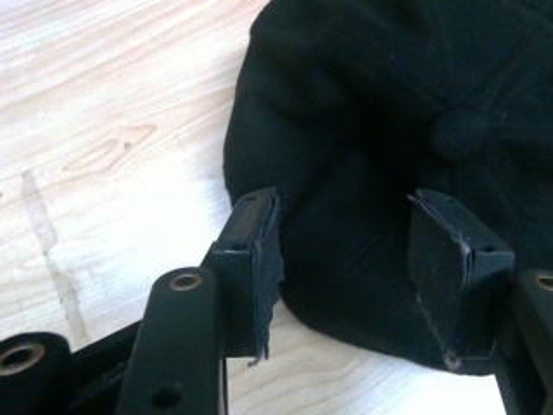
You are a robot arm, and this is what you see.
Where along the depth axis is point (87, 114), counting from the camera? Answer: From where the picture was taken, point (87, 114) is about 262 millimeters away.
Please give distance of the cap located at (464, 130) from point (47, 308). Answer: The segment joining the cap located at (464, 130) and point (47, 308) has a length of 231 millimeters.
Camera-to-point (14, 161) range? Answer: From where the picture was taken, point (14, 161) is about 254 millimeters away.
